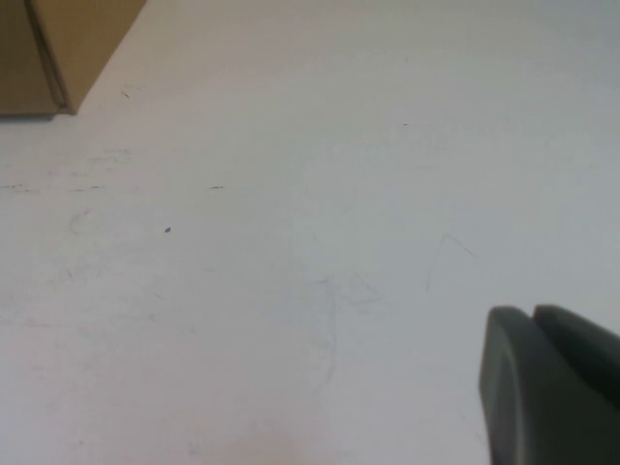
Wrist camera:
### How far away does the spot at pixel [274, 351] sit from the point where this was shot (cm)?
28.3 cm

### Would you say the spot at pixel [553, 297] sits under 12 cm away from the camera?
Nope

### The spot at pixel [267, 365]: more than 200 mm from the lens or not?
Yep

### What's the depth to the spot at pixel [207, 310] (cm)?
30.4 cm

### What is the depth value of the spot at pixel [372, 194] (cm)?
37.2 cm

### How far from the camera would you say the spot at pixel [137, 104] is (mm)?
472 mm

